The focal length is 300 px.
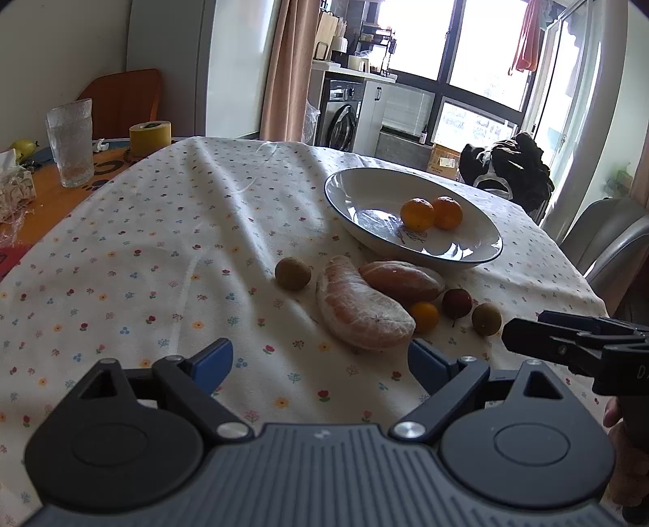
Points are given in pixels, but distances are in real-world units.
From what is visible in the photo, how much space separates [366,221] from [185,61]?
0.952 metres

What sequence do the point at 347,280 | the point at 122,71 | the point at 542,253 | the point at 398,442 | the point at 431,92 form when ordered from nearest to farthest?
the point at 398,442 → the point at 347,280 → the point at 542,253 → the point at 122,71 → the point at 431,92

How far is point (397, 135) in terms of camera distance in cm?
267.2

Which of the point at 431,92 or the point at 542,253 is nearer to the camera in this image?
the point at 542,253

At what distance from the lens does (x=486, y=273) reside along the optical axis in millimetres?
302

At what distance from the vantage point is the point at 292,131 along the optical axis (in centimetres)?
128.0

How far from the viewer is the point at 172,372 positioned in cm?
8.1

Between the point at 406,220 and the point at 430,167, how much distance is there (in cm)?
228.1

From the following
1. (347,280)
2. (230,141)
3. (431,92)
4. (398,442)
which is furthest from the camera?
(431,92)

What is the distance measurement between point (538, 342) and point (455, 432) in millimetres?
110

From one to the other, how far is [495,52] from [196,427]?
9.972ft

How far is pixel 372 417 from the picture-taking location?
6.29 inches

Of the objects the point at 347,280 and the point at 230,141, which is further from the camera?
the point at 230,141

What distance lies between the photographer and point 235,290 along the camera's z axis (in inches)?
8.84

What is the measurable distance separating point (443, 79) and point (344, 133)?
4.242 feet

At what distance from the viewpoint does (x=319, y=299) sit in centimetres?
21.6

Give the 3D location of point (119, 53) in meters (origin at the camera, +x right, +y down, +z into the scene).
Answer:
(-0.858, -0.928, 0.811)

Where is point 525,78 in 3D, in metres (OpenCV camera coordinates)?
(1.789, -1.678, 1.775)

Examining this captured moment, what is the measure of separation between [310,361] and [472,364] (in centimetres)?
11.6

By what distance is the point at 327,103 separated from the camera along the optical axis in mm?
1552

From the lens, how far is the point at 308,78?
1.157 metres

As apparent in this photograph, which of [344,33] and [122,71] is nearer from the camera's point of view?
[122,71]

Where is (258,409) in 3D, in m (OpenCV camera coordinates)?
(-0.035, 0.078, 0.155)
